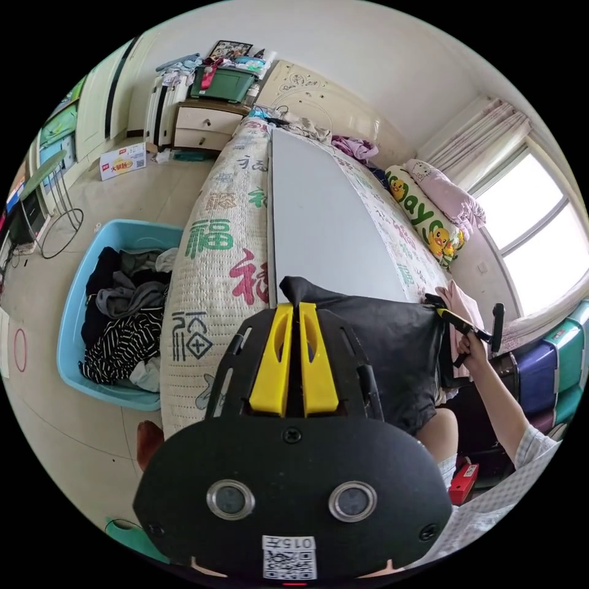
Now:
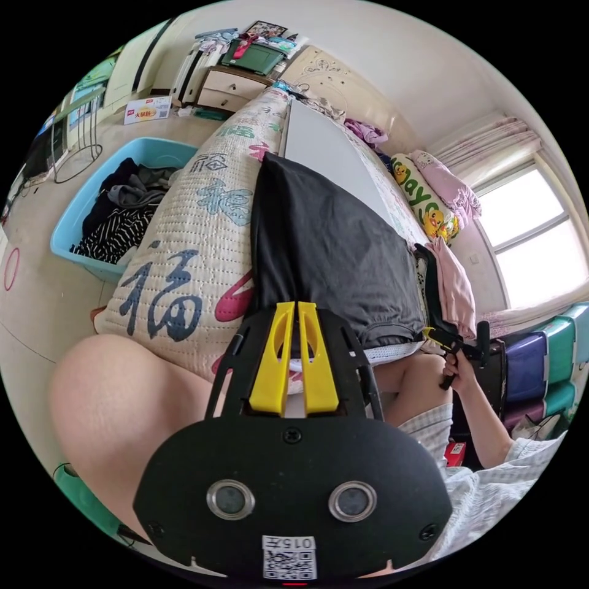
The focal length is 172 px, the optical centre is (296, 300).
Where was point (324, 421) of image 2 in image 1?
on the gripper
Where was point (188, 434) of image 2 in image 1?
on the gripper
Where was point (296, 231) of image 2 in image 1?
hidden
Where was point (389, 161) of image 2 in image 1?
[383, 176]
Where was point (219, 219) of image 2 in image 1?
hidden
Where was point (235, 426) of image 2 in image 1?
on the gripper
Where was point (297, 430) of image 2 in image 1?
on the gripper
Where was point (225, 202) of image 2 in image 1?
hidden
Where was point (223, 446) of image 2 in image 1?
on the gripper
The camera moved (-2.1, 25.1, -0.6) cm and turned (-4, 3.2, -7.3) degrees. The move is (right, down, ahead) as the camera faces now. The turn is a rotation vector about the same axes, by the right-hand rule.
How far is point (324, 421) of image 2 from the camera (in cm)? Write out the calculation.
Same point in image 1: it moves with the camera, so can't triangulate
Depth by eye: about 4.9 cm
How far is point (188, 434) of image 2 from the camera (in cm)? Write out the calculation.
Same point in image 1: it moves with the camera, so can't triangulate
Depth by eye: about 4.2 cm
